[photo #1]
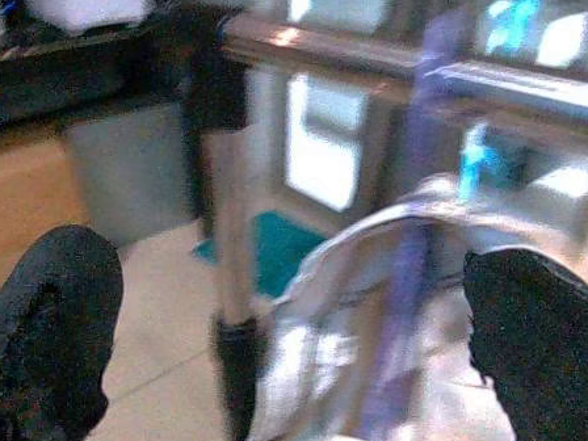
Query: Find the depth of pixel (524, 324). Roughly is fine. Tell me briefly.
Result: About 9 centimetres.
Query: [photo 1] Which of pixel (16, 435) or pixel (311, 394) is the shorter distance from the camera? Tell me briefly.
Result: pixel (16, 435)
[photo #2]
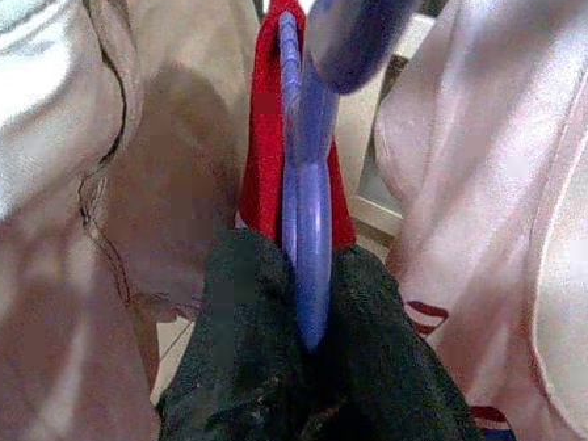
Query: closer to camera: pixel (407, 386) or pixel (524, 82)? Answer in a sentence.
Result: Pretty sure it's pixel (407, 386).
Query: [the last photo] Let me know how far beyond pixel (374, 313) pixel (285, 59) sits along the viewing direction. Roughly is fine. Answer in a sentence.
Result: Pixel (285, 59) is 4 centimetres farther back.
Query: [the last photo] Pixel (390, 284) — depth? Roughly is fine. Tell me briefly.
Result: 8 centimetres from the camera.
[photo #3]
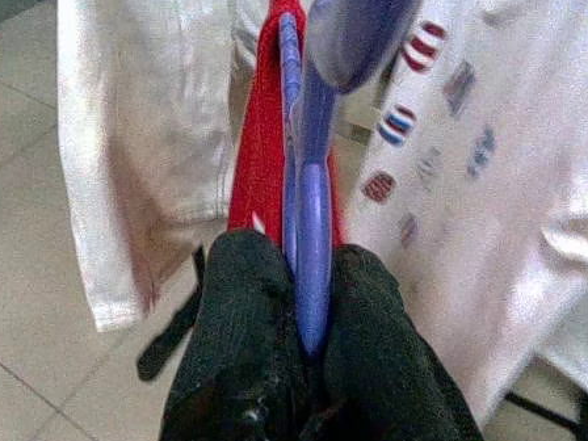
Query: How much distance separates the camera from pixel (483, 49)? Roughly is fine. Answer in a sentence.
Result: Its depth is about 45 centimetres.
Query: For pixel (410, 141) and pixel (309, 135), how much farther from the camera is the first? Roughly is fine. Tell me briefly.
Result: by 50 centimetres
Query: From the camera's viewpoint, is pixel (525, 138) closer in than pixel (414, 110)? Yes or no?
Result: yes
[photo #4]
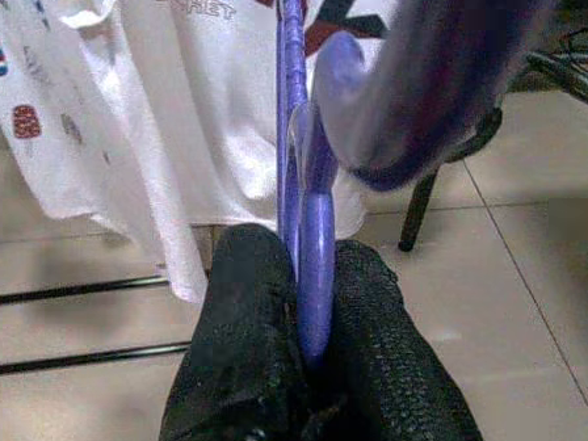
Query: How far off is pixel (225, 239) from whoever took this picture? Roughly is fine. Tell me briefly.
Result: Roughly 8 centimetres from the viewpoint.
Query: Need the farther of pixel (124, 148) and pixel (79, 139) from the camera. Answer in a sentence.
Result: Pixel (79, 139) is the more distant one.
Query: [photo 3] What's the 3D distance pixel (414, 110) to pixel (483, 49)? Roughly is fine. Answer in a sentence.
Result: My estimate is 11 centimetres.
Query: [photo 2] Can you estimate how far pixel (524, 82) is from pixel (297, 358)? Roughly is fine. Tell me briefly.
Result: Somewhere around 20 centimetres.
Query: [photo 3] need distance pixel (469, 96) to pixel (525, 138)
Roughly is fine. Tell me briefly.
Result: Around 8 centimetres.
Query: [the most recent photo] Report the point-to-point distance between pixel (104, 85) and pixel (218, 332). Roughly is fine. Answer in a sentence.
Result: It comes to 40 centimetres.
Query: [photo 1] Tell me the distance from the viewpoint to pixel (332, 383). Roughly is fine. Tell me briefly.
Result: Roughly 33 centimetres from the viewpoint.
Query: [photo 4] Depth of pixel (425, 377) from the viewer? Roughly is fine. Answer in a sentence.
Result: The depth is 6 centimetres.
